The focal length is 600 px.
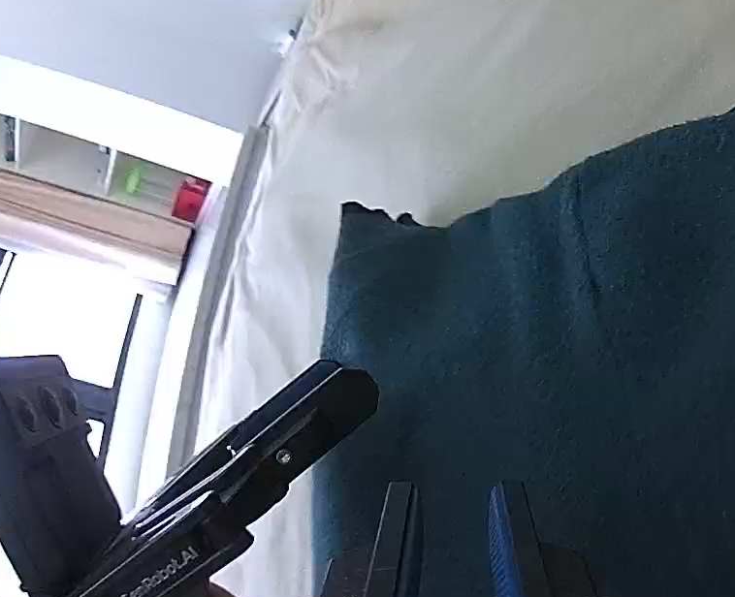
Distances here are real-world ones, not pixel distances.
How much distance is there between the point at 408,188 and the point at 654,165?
252 mm

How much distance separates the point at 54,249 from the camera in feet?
8.324

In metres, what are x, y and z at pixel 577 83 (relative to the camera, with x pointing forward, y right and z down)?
(0.256, 0.095, -0.102)

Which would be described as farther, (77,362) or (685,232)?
(77,362)

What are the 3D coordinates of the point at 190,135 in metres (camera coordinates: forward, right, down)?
(2.242, -0.707, -0.647)

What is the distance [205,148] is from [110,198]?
0.691 metres

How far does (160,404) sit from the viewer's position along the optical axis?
209.1 centimetres

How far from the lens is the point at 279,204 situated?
0.806 m

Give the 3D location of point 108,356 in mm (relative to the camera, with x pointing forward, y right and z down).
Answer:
(2702, -1260, 252)

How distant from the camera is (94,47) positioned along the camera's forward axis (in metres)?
1.992

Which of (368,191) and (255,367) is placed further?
(255,367)

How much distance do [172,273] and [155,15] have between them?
3.842 feet

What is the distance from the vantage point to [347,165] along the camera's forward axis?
22.34 inches

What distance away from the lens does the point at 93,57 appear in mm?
1999

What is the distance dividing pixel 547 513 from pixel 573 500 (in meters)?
0.010

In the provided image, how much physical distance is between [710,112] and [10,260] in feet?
10.240

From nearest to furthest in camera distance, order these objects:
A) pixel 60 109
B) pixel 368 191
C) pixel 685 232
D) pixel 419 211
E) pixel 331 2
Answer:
pixel 685 232 → pixel 419 211 → pixel 368 191 → pixel 331 2 → pixel 60 109

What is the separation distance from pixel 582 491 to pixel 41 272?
10.033ft

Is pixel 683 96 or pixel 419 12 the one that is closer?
pixel 683 96

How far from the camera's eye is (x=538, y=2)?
1.035 feet

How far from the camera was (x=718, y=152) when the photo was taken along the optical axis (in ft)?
0.478

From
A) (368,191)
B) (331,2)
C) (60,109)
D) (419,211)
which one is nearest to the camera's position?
(419,211)

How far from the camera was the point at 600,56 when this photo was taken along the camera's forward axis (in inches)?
9.65
